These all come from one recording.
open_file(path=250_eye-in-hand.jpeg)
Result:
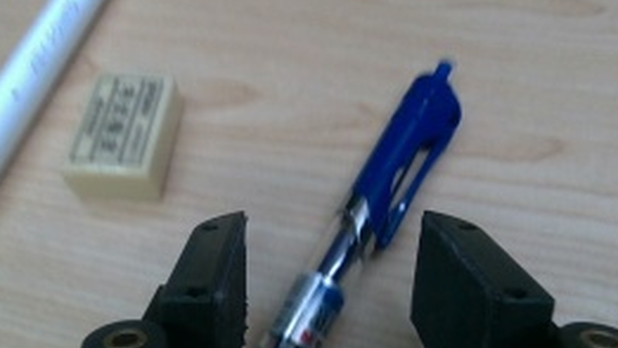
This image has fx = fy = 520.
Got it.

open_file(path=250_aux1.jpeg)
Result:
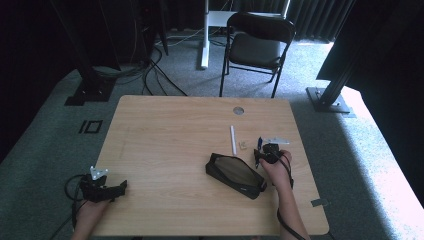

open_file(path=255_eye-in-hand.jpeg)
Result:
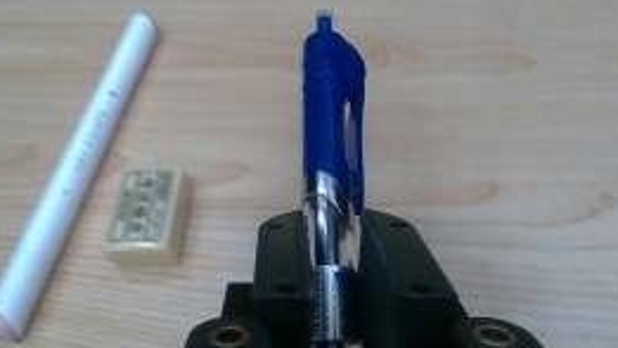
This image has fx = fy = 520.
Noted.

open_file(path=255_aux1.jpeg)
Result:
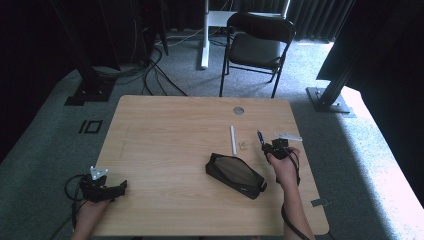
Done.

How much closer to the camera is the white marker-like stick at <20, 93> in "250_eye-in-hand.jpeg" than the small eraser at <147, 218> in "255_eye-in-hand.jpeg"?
1.1 in

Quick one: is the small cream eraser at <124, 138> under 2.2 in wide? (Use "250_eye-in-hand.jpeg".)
yes

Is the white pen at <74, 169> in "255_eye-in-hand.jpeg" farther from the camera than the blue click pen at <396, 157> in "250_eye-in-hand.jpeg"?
yes

